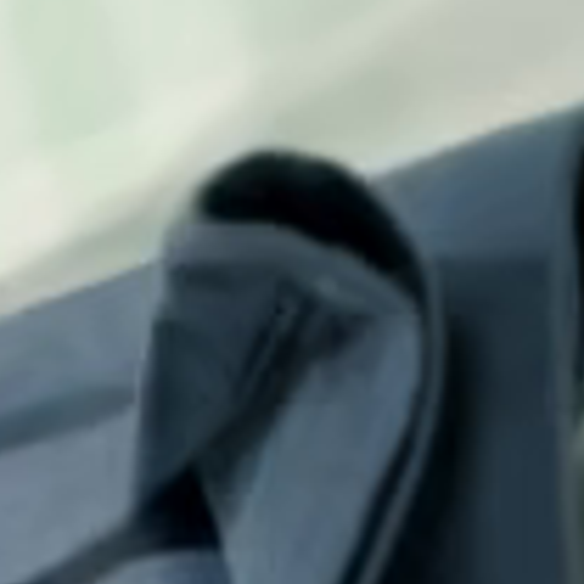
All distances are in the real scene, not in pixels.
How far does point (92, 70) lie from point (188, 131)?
33 millimetres

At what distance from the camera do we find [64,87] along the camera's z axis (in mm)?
304

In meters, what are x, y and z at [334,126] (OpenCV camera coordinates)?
(0.008, -0.030, 0.245)

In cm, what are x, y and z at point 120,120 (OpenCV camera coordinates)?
(-3.8, -3.7, 29.2)

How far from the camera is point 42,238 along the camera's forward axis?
325 millimetres

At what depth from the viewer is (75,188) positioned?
0.309 m

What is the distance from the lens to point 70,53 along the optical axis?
0.981 feet

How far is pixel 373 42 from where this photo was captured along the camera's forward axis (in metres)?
0.234

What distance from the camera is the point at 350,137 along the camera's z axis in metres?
0.243

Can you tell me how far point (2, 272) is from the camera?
0.342m

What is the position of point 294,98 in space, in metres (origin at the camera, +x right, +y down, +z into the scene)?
(0.001, -0.036, 0.251)

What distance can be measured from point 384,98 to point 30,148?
0.381ft

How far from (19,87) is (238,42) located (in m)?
0.080

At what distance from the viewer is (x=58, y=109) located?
1.008ft

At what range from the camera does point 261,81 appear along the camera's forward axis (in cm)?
25.6
